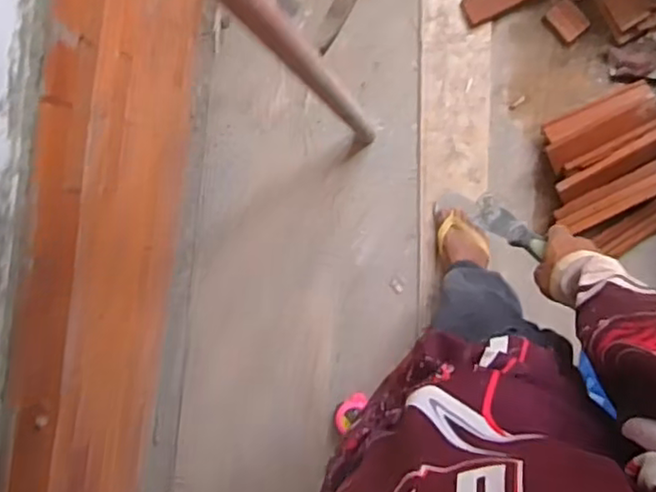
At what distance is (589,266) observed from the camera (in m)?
0.649

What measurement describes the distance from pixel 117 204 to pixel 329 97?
0.486 meters

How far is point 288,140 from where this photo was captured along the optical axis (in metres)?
1.517

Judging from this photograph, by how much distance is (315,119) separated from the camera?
149.2 centimetres

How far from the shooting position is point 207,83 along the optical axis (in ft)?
5.022

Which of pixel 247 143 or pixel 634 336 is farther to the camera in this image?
pixel 247 143

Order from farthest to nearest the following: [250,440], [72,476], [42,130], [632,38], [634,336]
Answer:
[250,440], [632,38], [72,476], [42,130], [634,336]

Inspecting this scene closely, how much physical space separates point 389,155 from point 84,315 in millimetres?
706

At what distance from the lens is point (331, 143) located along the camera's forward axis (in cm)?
149.4

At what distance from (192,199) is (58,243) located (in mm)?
483

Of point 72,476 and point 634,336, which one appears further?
point 72,476

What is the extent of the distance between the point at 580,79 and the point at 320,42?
746 mm

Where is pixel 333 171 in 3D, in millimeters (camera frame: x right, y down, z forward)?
(12, -170, 1507)

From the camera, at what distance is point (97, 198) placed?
117.7 centimetres

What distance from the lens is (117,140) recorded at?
1.204 metres

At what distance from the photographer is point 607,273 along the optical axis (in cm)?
63.1

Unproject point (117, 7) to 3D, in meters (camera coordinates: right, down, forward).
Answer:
(-0.354, -0.401, 1.131)

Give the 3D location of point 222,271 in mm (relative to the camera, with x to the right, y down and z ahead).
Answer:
(-242, 58, 1558)

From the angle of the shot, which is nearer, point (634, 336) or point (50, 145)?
point (634, 336)

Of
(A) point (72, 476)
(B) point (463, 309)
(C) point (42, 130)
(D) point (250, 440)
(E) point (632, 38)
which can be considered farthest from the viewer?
(D) point (250, 440)

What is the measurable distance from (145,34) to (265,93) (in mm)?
321

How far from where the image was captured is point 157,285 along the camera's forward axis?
1462 millimetres

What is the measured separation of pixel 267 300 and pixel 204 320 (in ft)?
0.499
